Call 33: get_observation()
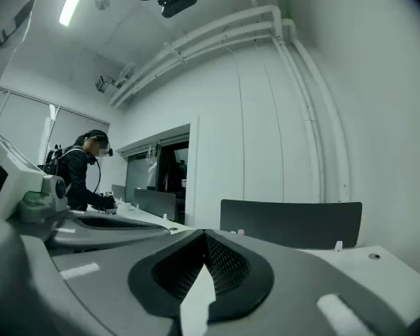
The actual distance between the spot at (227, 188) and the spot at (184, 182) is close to 2.7 ft.
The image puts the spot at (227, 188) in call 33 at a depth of 3.2 ft.
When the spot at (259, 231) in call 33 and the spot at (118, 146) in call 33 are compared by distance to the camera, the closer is the spot at (259, 231) in call 33.
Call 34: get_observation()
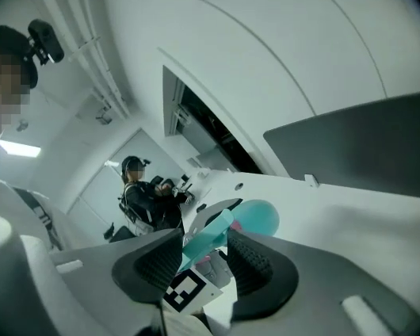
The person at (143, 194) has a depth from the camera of 3.0 ft.
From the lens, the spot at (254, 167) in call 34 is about 5.2 ft away.
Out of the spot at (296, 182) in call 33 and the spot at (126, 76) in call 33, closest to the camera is the spot at (296, 182) in call 33.
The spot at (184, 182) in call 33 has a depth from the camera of 5.4 ft.
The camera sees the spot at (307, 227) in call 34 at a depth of 0.9 ft.
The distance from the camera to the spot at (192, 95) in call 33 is 4.3 ft.
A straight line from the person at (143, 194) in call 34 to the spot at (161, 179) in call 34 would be 4.9 ft long.
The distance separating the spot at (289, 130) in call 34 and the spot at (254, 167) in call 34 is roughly 4.5 ft.
